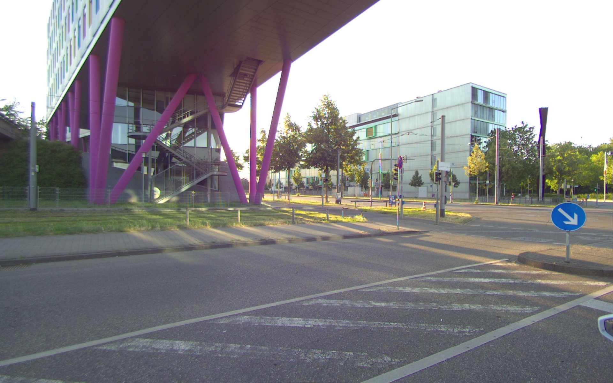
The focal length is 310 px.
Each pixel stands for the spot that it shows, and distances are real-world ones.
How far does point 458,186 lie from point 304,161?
4591cm

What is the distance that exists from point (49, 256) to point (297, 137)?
42.5 m

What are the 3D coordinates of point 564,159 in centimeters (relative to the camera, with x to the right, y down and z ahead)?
(4390, -568, 5392)

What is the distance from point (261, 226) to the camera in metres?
12.8

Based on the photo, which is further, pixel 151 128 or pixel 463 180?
pixel 463 180

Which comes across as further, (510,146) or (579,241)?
(510,146)

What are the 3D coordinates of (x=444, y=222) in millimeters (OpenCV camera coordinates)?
(7603, 1528, 17607)

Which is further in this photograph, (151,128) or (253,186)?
(253,186)

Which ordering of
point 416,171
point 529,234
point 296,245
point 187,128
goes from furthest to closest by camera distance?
point 416,171
point 187,128
point 529,234
point 296,245

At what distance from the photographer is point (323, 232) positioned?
11729 millimetres

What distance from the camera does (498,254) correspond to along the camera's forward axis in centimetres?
808

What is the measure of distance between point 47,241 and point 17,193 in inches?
940

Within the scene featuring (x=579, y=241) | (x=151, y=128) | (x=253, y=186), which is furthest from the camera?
(x=253, y=186)

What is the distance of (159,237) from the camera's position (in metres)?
9.73

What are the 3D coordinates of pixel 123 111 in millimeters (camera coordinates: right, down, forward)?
(-19397, -8248, 32853)

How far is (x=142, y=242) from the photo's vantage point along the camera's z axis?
8787 millimetres

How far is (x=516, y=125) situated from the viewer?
66.4 meters

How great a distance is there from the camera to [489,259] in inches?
295

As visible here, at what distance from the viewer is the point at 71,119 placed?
113 feet

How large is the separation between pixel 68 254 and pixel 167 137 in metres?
29.6

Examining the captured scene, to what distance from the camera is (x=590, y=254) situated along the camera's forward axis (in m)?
7.36

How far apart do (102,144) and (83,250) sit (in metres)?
18.8

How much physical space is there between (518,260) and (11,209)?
23.8m
